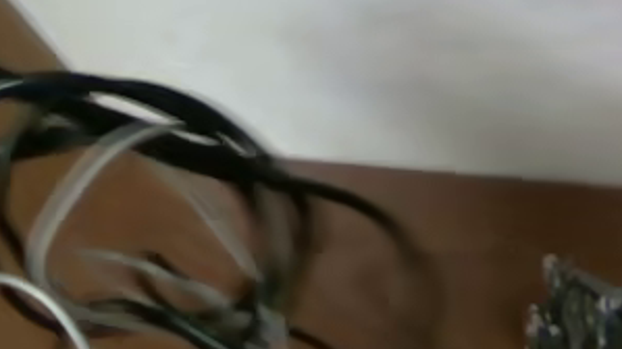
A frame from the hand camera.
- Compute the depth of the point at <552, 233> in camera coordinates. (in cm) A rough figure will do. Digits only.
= 45
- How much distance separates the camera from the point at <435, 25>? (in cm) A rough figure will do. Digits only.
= 43
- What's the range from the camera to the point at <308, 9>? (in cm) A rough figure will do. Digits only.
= 49
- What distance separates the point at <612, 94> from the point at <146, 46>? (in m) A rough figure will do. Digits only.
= 0.48
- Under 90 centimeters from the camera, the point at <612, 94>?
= Yes
